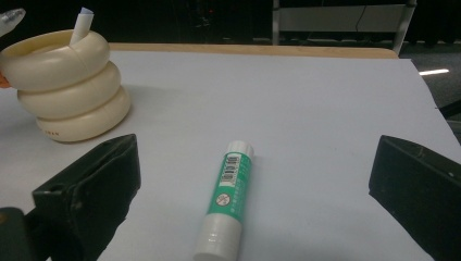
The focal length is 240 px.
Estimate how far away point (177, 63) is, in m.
0.410
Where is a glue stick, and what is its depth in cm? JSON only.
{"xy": [217, 241], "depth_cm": 13.7}
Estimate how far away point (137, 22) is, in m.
1.534
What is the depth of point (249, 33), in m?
1.828
